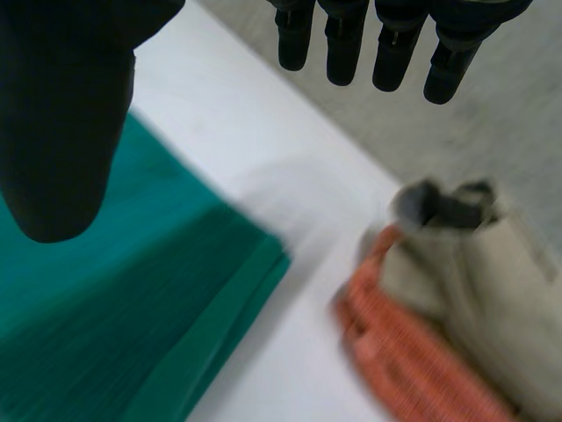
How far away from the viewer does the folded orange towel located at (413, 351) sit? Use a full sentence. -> The folded orange towel located at (413, 351) sits 22.0 centimetres from the camera.
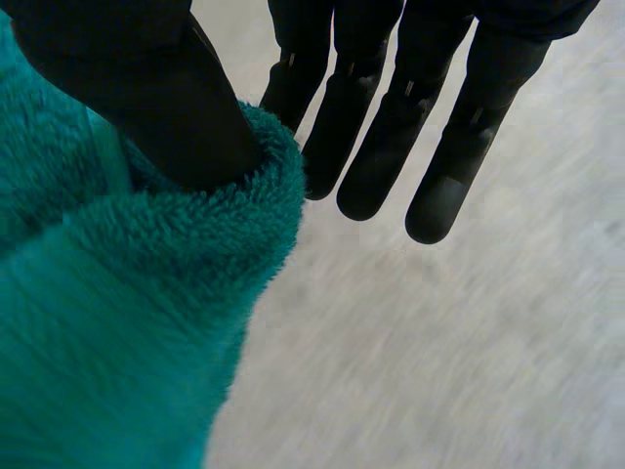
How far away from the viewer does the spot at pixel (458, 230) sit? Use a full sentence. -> The spot at pixel (458, 230) sits 60.3 centimetres from the camera.
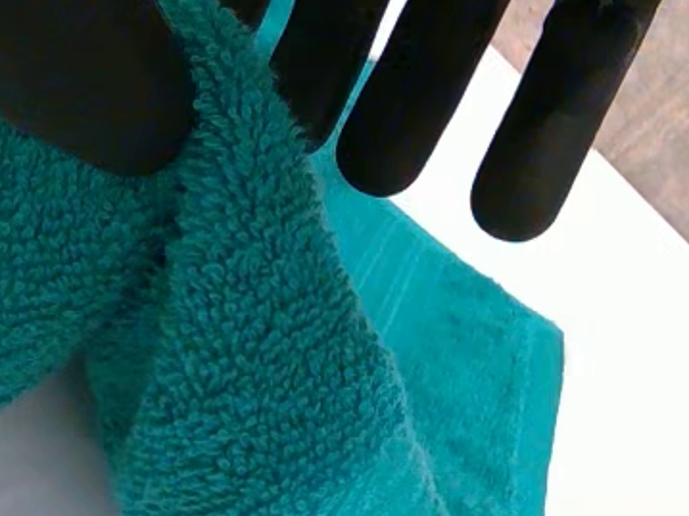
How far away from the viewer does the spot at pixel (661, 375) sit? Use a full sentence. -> The spot at pixel (661, 375) sits 41.7 centimetres from the camera.
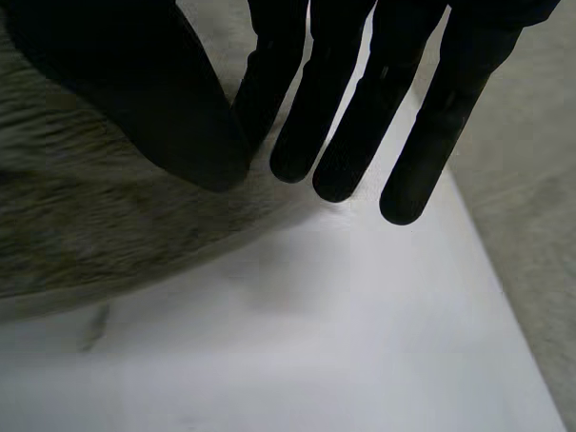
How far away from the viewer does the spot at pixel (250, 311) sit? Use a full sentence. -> The spot at pixel (250, 311) sits 16.9 centimetres from the camera.
